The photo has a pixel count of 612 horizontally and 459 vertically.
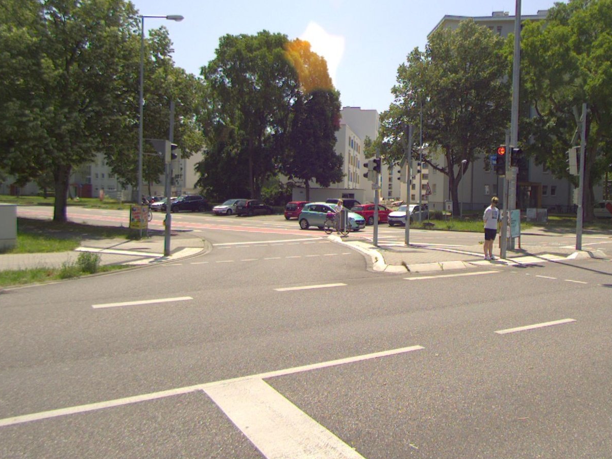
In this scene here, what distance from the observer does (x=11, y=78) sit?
24.1 m

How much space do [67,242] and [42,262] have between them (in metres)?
4.90

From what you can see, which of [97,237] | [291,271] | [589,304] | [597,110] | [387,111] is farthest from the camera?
[387,111]

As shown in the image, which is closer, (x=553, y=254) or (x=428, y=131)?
(x=553, y=254)

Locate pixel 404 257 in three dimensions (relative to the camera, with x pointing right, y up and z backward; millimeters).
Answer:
(2411, -656, -12176)

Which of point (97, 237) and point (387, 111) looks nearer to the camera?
point (97, 237)

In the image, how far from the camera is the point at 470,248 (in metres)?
15.4

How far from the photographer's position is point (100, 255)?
1382cm

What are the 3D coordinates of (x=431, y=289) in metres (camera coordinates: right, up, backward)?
(2.17, -0.99, -8.58)

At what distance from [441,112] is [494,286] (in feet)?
115

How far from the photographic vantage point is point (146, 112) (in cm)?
2543

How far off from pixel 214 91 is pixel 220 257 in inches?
1901

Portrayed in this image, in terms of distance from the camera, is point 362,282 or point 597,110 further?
point 597,110

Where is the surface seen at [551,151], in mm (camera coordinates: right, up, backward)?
(24743, 7506, -48815)

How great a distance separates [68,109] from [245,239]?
9033mm

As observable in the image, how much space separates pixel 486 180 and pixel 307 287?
56.4 meters

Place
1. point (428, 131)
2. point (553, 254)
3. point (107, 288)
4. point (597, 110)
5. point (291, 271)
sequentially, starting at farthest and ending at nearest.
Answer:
point (428, 131)
point (597, 110)
point (553, 254)
point (291, 271)
point (107, 288)

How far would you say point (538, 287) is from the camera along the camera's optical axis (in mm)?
8810

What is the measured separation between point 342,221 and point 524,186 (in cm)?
4404

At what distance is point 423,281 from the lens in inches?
378

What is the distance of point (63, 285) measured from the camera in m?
9.09

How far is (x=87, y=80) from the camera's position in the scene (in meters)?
23.4

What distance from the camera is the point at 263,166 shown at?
65058 mm
